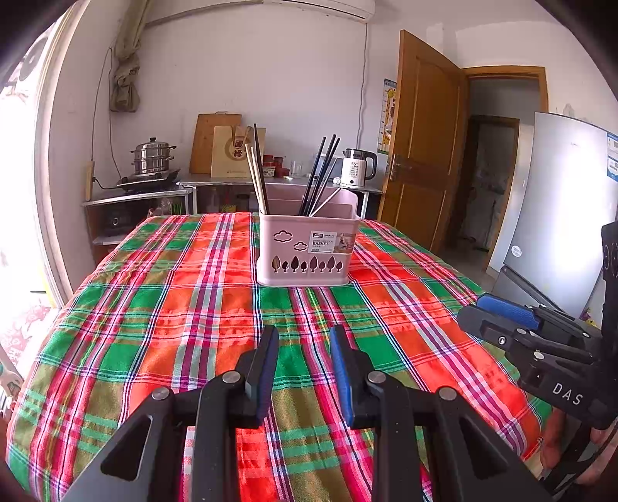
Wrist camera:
Operator: In terms of distance from the camera, by what margin does the steel steamer pot at <153, 156> exceed the pink rectangular plastic utensil basket at <307, 251> in centimetres?
Robot: 70.8
Operator: In terms of distance from the camera, by what margin does pixel <103, 248> exceed the plaid red-green-orange tablecloth at <163, 308> in centimetres?
Robot: 82.2
Operator: In terms of distance from the camera, by what margin does the brown wooden door at <425, 142> exceed pixel <254, 459> in centimetres?
Robot: 118.0
Operator: In terms of distance from the camera, by what margin does pixel <485, 203> exceed the white electric kettle at <357, 168> in centimetres?
Robot: 163.5
Operator: Measure how much further back pixel <219, 165> is relative to pixel <277, 407>. [centimetres]
Robot: 105.1
Operator: how far away is pixel <412, 123> from the camera in this shot
[centimetres]
Robot: 121.6
Operator: Kindly provide the distance between pixel <412, 123> and the pink rectangular plastic utensil basket at <307, 251>. [centimetres]
Robot: 144.7
Operator: What depth does the camera see pixel <199, 133> at in centimetres?
Robot: 129.1
